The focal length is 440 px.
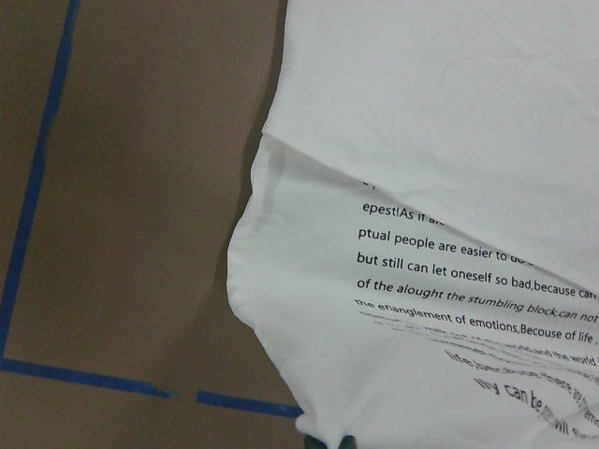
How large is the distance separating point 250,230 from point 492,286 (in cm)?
21.7

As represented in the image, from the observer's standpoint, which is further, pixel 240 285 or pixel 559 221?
pixel 559 221

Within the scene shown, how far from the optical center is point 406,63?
14.99 inches

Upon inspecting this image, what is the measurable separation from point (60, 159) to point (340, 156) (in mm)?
224

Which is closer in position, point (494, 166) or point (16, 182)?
point (16, 182)

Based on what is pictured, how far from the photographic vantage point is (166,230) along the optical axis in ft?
1.176

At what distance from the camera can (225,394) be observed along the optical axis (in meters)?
0.371

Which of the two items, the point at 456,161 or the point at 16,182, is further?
the point at 456,161

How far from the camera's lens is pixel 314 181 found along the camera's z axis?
1.207 ft

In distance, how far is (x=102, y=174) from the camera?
34.7 centimetres

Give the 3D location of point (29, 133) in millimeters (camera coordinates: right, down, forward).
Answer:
(-210, -73, 336)

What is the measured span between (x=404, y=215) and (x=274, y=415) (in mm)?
206

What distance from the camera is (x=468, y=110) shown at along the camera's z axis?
0.392 meters

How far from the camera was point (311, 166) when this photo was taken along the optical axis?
36.8cm

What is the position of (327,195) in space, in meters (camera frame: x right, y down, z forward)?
(0.023, -0.026, 0.368)

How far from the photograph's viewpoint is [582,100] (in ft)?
1.352

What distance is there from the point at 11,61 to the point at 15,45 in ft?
0.041

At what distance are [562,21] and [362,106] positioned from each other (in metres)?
0.216

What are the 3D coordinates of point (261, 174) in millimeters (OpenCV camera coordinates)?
(-32, -44, 365)

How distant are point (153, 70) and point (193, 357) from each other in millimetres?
239

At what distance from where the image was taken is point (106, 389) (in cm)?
35.5
